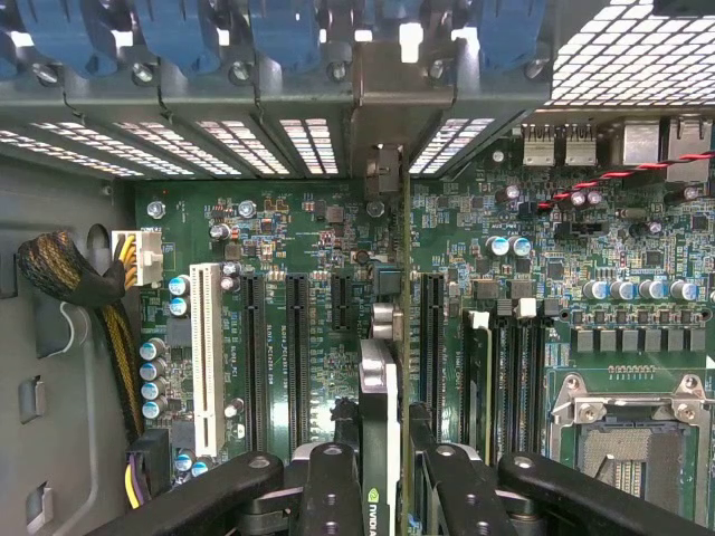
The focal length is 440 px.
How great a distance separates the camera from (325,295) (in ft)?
0.672

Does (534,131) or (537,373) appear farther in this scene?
(537,373)

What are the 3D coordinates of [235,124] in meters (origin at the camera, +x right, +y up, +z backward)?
(-0.031, 0.038, -0.111)

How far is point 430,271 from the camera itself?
0.204 metres

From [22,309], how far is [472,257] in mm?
176

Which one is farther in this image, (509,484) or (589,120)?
(589,120)

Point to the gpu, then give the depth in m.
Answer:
(380, 412), 0.134 m

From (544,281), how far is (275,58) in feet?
0.538

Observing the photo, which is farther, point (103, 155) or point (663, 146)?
point (663, 146)

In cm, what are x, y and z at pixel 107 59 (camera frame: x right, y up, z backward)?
(-4.9, 4.2, -8.6)

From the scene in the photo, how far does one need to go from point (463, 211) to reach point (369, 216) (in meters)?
0.043

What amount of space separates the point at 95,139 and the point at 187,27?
6.1cm

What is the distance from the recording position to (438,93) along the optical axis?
9.4cm

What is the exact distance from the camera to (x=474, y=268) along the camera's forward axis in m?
0.204

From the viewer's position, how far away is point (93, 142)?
12.6 cm

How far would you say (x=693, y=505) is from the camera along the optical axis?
0.689ft

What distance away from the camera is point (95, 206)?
0.600 ft

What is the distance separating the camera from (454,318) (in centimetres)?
20.5
